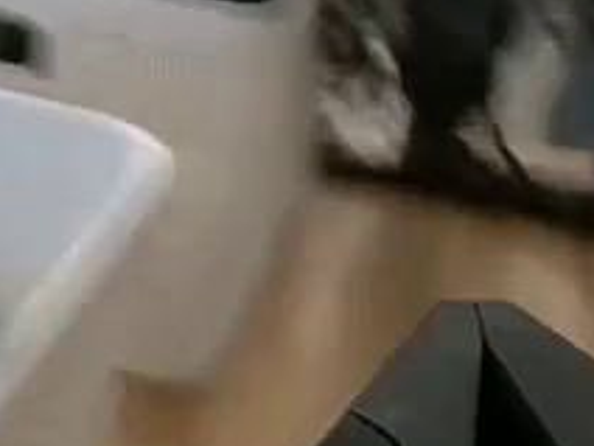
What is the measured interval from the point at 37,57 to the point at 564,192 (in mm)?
526

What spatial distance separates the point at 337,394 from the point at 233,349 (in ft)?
0.23

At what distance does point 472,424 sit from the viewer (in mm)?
72

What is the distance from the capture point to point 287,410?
528 millimetres

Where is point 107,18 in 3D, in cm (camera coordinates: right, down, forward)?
(-8.4, -9.2, 41.6)

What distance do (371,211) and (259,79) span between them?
1.224ft

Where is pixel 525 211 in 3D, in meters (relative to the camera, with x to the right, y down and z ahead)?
(0.210, -0.010, 0.815)

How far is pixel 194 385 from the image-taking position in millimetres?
527

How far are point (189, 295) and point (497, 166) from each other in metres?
0.44

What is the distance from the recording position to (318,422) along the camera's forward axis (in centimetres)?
52.4

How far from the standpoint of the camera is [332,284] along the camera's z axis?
662 mm

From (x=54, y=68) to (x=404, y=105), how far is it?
1.311ft

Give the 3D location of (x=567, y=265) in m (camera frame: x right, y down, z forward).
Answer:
(0.227, 0.035, 0.744)

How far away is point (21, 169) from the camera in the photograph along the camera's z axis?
28.7 centimetres

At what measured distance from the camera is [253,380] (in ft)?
1.81

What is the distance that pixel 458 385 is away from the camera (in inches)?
3.12

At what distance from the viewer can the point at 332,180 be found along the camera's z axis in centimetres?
82.4

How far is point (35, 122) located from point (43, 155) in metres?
0.01
